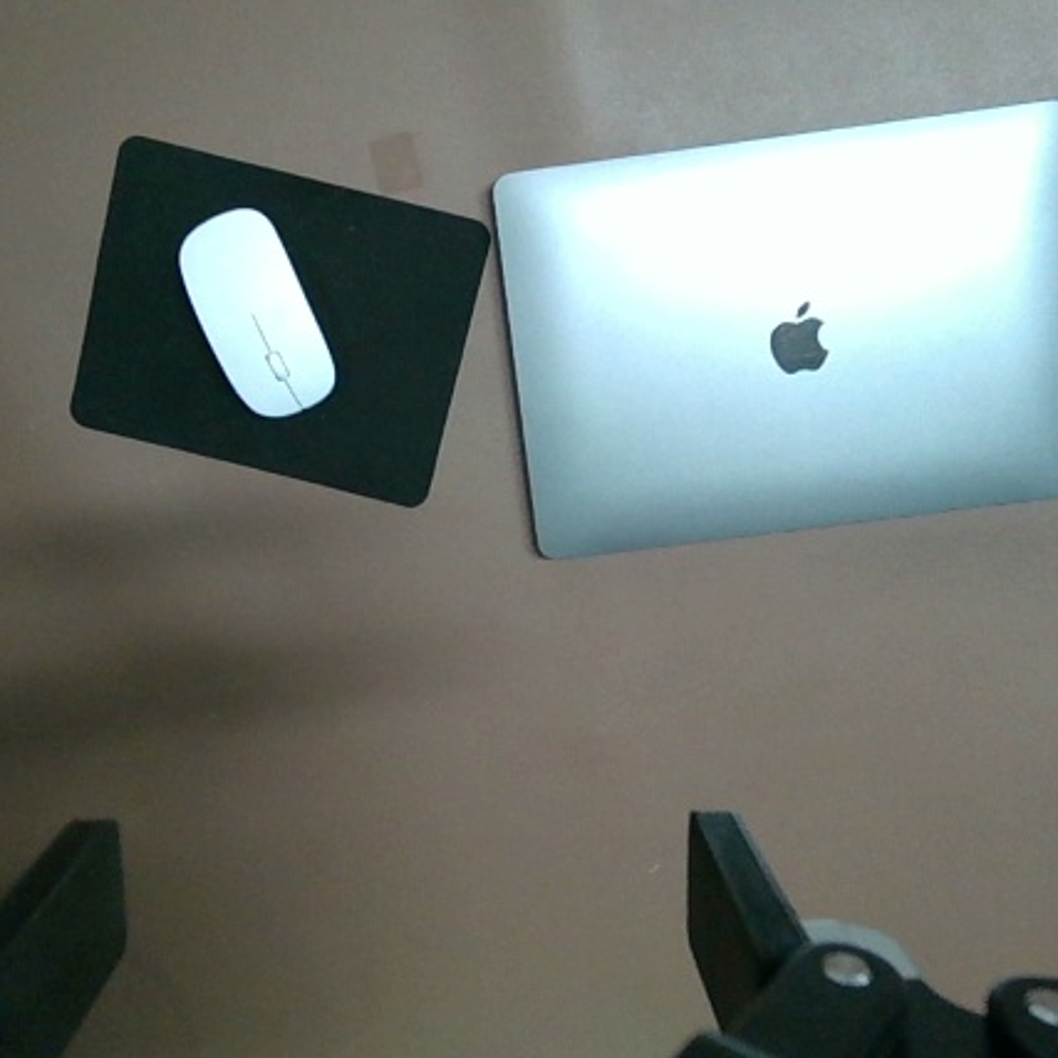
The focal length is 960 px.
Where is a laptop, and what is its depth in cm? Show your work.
Position in the image: (813, 328)
Edge pixels: (778, 138), (827, 524)
Size in the image = √((827 - 778)² + (524 - 138)²) = 389 px
True size ≈ 20.9 cm
Depth = focal length · true size / size in the image = 960 · 20.9 / 389 = 51.6 cm
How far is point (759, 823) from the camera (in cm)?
56.7
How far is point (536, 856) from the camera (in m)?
0.574
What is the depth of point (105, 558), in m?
0.551
